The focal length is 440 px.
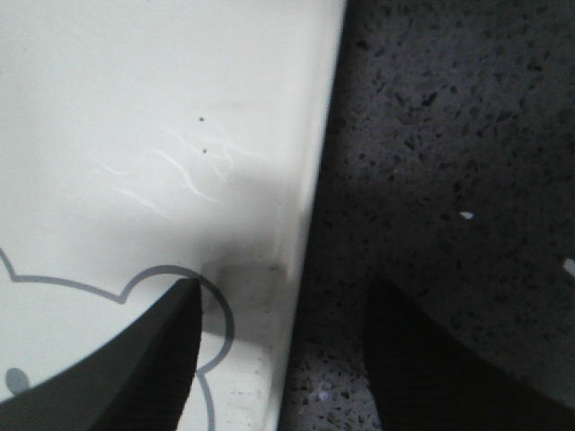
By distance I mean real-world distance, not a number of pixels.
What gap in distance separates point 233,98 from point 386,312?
66 mm

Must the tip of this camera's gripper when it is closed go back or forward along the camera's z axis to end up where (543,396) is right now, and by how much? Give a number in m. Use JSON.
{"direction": "back", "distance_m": 0.051}

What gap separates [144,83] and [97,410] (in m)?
0.085

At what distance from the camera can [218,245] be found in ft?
0.417

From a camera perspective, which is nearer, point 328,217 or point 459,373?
point 459,373

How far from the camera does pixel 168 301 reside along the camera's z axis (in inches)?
3.97

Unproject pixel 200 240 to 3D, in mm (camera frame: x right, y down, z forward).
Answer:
(-25, 11, 128)

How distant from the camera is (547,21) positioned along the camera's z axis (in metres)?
0.101

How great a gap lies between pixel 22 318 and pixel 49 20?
0.092m

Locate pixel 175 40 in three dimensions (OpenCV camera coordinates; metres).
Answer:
(-0.029, -0.042, 0.116)

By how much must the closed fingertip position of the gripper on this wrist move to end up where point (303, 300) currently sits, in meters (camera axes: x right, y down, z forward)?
(0.004, -0.002, 0.006)

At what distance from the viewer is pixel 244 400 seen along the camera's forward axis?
0.136m

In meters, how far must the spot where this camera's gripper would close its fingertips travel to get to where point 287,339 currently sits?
0.012

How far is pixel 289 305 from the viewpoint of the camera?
0.125 metres

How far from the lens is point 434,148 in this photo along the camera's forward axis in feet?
0.369

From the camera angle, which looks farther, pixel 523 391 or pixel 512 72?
pixel 512 72

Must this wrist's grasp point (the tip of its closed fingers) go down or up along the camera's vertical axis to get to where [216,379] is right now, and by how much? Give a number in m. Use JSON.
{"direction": "down", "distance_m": 0.024}

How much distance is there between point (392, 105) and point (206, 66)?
1.93 inches

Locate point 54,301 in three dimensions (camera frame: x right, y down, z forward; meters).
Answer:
(-0.073, 0.031, 0.140)

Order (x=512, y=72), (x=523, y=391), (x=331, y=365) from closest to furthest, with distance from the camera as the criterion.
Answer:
(x=523, y=391)
(x=512, y=72)
(x=331, y=365)

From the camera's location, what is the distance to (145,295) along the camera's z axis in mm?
135

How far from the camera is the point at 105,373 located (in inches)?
2.88

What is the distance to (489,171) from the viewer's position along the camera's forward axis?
110mm

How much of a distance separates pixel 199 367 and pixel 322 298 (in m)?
0.045

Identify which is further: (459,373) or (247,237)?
(247,237)

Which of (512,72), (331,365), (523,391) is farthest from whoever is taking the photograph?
(331,365)
